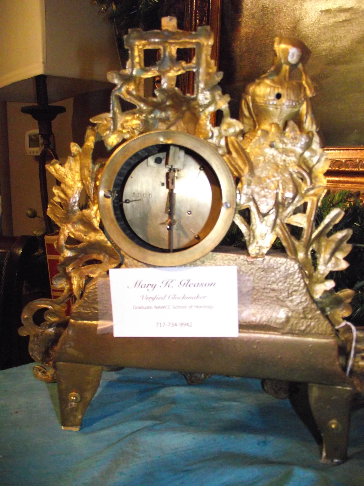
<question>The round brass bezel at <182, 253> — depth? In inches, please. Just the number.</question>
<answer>16.3</answer>
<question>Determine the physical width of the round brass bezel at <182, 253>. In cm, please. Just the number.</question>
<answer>9.4</answer>
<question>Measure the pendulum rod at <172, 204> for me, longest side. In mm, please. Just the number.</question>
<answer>59</answer>
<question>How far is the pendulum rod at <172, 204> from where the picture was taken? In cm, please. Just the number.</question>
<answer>41.9</answer>
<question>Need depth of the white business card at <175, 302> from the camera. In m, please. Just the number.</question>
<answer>0.428</answer>
